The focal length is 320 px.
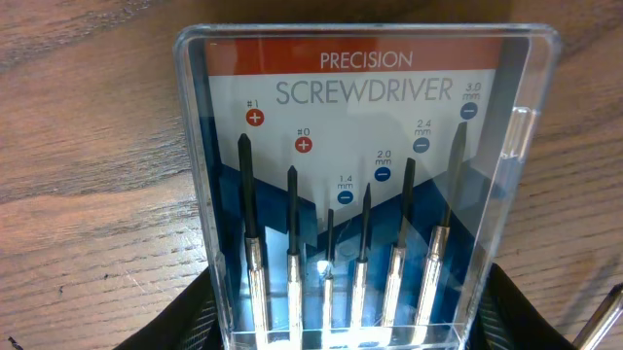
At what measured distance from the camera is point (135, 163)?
0.280 ft

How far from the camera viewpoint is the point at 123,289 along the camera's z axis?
0.345 feet

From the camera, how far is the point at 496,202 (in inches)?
3.53

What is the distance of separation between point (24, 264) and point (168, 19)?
0.09m

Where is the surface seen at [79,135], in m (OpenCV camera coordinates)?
(-0.060, -0.010, 0.082)

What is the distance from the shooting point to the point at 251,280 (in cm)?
6.9

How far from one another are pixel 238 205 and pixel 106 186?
49 millimetres

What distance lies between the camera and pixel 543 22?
7.0 centimetres

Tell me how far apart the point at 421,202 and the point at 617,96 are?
6.0 centimetres

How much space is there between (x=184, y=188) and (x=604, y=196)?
12.0 centimetres

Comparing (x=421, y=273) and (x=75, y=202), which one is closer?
(x=421, y=273)

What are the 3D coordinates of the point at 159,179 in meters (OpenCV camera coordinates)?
(-0.041, 0.002, 0.087)

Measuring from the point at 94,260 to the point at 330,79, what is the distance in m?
0.10

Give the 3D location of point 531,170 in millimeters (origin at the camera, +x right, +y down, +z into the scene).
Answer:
(61, -1, 86)

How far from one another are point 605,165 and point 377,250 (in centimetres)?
7.2

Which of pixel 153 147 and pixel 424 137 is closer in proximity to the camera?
pixel 424 137

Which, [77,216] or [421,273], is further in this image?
[77,216]

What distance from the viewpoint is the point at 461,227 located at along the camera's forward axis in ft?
0.22

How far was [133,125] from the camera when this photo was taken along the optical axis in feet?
0.27

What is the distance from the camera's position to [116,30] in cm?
7.1

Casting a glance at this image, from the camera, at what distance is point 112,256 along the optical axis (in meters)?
0.10
